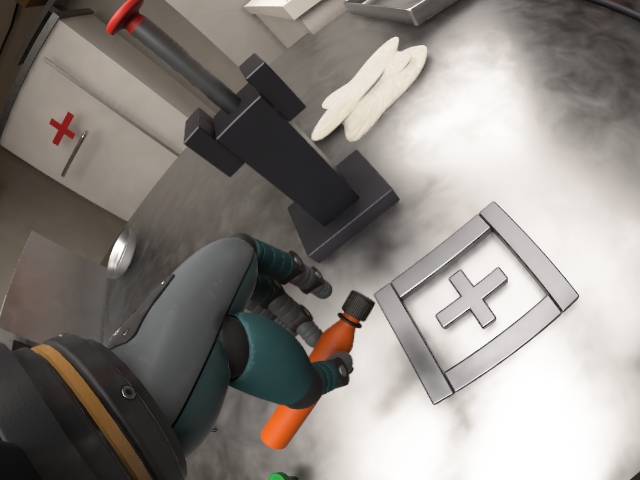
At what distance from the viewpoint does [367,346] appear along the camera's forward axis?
0.974 feet

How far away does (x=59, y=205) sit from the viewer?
208.6cm

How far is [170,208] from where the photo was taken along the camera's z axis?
31.18 inches

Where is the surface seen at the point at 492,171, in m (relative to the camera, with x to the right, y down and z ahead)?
(0.193, -0.077, 0.293)

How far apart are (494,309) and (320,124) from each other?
39.8 cm

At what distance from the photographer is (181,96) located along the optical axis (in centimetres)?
183.1

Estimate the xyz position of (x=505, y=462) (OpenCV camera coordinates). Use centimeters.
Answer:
(15.5, 18.6, 16.9)

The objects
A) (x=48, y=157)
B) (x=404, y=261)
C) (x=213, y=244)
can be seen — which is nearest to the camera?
(x=213, y=244)

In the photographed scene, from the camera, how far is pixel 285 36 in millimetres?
1259

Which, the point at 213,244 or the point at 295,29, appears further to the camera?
the point at 295,29

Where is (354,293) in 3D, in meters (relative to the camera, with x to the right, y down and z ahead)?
(0.022, 0.033, 0.185)

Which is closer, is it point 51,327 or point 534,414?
point 534,414

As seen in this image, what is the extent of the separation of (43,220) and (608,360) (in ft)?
10.36

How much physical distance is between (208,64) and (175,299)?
265.3 centimetres

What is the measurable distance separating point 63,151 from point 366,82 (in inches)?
80.63

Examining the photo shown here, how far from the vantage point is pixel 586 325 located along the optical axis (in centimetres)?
17.9

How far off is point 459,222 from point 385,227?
3.48 inches

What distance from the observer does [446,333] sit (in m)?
0.26

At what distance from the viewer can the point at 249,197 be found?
1.806 ft

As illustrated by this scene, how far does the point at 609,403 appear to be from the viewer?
13.7cm

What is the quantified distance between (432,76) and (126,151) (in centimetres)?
193.5

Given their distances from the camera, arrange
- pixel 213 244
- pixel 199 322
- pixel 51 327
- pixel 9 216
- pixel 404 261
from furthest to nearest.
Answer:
pixel 9 216
pixel 51 327
pixel 404 261
pixel 213 244
pixel 199 322
